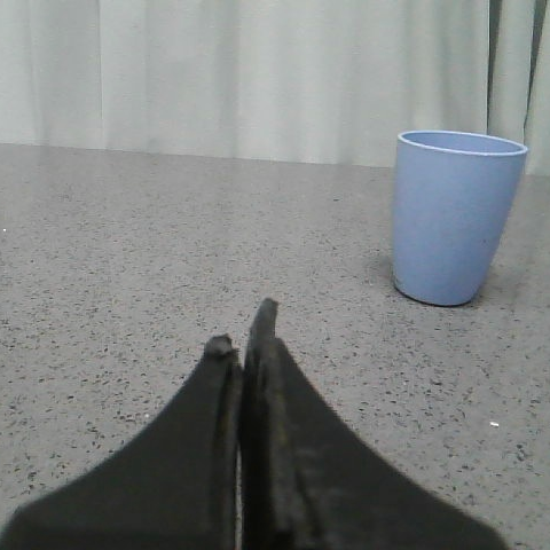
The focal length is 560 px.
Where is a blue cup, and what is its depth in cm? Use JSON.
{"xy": [455, 215], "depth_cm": 34.0}
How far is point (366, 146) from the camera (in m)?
0.772
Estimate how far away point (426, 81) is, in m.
0.736
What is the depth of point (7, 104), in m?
0.753
